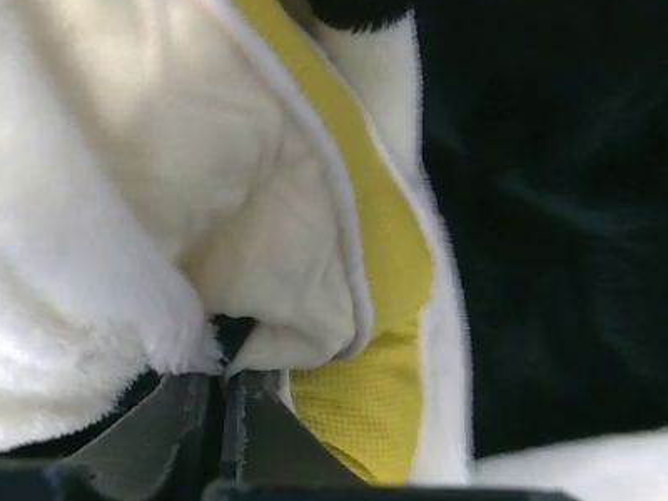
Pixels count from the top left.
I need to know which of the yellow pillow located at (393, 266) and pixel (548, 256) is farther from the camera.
pixel (548, 256)
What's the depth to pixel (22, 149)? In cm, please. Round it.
11 centimetres
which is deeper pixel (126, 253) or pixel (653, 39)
pixel (653, 39)
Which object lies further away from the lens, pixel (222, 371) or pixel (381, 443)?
pixel (381, 443)
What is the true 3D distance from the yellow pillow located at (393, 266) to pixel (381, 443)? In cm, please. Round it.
4 centimetres
